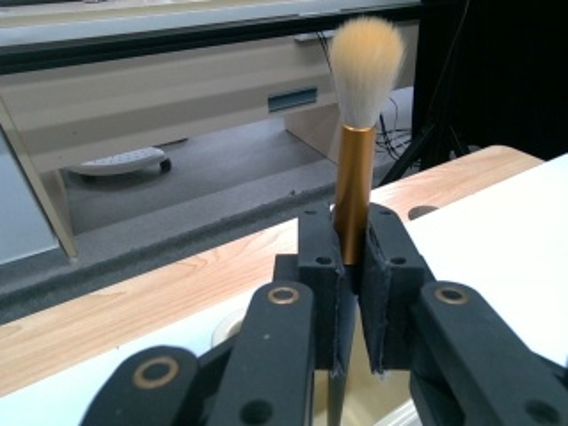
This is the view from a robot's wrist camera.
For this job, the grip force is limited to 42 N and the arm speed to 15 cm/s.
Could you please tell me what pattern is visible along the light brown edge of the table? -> Wood grain
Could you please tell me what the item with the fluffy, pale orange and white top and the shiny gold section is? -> It is a brush, likely a makeup brush.
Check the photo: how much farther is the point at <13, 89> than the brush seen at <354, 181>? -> Roughly 97.0 cm
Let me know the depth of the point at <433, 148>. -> Roughly 147.0 cm
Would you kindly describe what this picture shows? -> A black two-fingered gripper holds a brush with its bristles pointing up, above a table in a room with a grey floor and a desk in the background.
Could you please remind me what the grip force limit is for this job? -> The grip force limit is 42 N.
